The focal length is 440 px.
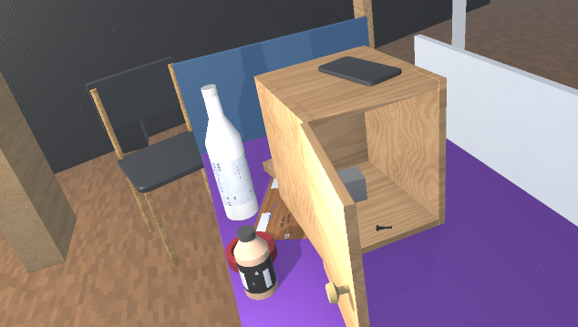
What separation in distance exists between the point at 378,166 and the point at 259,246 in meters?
0.428

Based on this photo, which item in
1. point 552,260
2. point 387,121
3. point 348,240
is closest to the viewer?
point 348,240

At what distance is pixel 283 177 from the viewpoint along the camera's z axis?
0.936 meters

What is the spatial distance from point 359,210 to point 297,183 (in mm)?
169

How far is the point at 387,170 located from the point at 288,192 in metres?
0.238

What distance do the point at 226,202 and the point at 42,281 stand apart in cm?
171.0

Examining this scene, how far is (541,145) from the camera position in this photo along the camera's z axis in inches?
37.66

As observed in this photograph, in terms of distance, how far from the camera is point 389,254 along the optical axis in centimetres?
81.3

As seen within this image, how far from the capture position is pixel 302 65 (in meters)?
0.921

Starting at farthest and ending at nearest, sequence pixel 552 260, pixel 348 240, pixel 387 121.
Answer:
pixel 387 121
pixel 552 260
pixel 348 240

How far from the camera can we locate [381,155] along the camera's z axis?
101.3 centimetres

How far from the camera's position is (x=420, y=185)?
881mm

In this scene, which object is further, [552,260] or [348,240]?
[552,260]

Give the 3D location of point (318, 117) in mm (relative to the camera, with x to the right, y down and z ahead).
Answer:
(45, -70, 678)

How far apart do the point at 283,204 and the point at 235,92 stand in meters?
0.566

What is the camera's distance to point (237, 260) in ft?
2.416

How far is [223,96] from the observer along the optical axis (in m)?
1.446

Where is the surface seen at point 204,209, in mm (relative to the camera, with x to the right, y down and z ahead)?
(-479, 264, 2508)

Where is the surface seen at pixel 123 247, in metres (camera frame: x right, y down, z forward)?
(-0.877, 0.444, 2.325)

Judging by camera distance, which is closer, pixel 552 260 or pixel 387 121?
pixel 552 260

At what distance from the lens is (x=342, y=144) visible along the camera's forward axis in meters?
1.047

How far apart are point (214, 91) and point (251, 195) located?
0.244 metres
